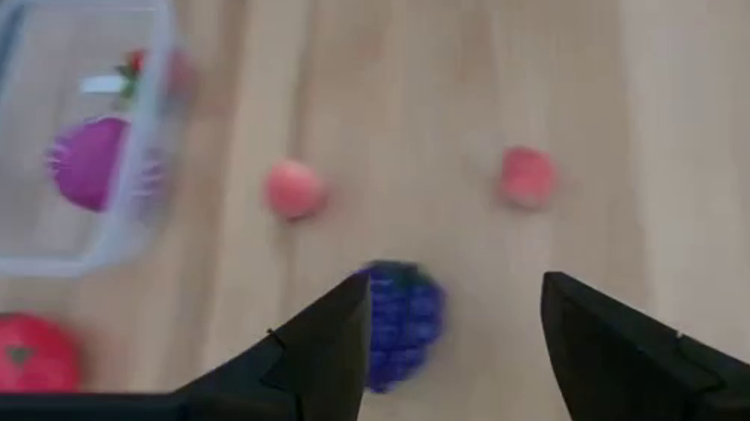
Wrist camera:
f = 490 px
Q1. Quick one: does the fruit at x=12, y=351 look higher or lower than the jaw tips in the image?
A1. lower

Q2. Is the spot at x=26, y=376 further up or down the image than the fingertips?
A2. down

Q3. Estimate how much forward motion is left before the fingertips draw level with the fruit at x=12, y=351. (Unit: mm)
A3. 106

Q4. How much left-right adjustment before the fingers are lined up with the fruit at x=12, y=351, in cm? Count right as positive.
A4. -21.2

